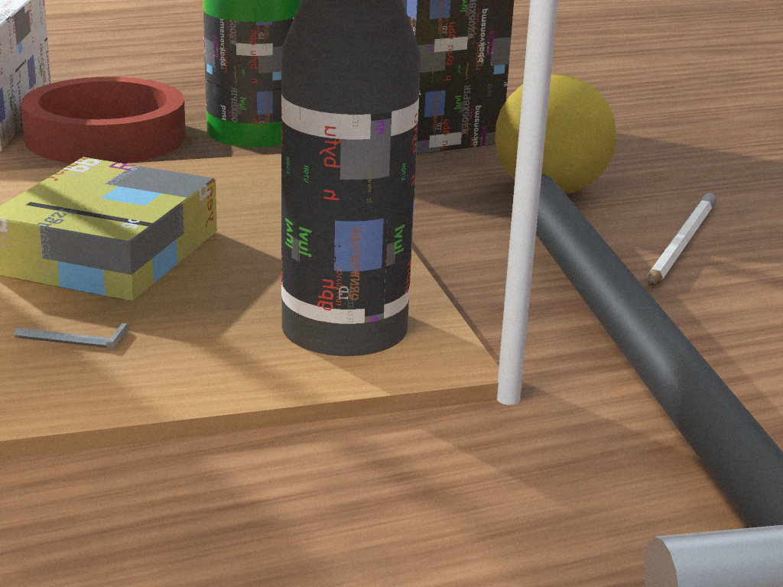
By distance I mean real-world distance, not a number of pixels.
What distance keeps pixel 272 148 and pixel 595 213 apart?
0.664 feet

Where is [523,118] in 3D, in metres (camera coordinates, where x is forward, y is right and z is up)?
(0.449, 0.047, 0.063)

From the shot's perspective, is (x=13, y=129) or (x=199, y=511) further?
(x=13, y=129)

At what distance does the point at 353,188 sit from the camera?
48.1 cm

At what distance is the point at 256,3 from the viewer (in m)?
0.72

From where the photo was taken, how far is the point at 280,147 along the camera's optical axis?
2.496 feet

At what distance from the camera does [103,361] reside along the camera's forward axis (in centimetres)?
50.2

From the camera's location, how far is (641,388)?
515mm

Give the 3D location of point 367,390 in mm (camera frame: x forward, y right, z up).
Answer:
(490, -9, -38)

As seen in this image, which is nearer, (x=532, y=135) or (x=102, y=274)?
(x=532, y=135)

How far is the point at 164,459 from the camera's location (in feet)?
1.49

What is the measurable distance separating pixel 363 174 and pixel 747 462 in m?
0.17

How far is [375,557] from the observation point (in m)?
0.41

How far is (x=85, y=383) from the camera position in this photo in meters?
0.49

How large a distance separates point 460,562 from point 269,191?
31.4 cm

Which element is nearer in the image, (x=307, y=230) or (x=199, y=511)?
(x=199, y=511)

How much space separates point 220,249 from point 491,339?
144 mm
